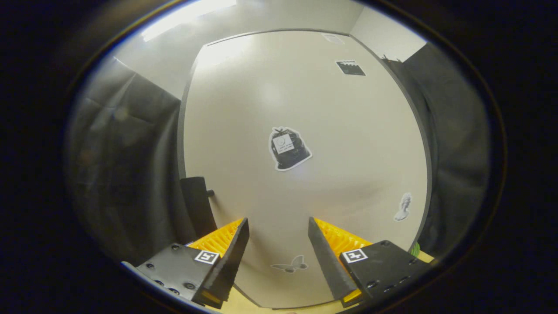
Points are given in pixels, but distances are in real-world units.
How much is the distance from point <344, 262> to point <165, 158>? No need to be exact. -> 29 in
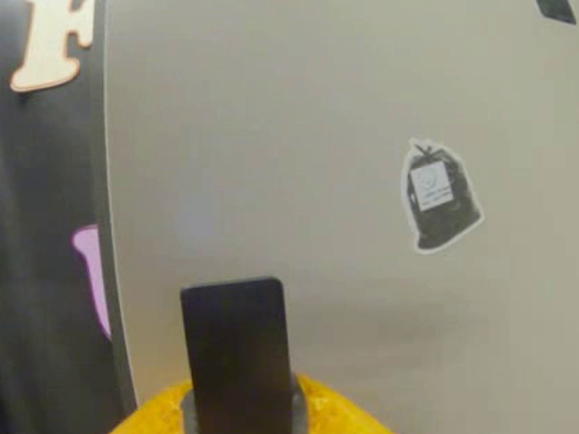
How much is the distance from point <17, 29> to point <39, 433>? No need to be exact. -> 35 in
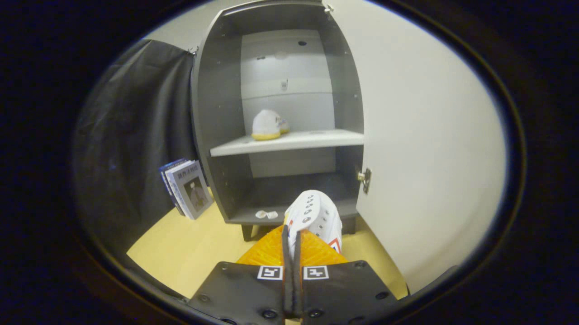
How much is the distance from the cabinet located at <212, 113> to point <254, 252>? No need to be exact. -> 13 in
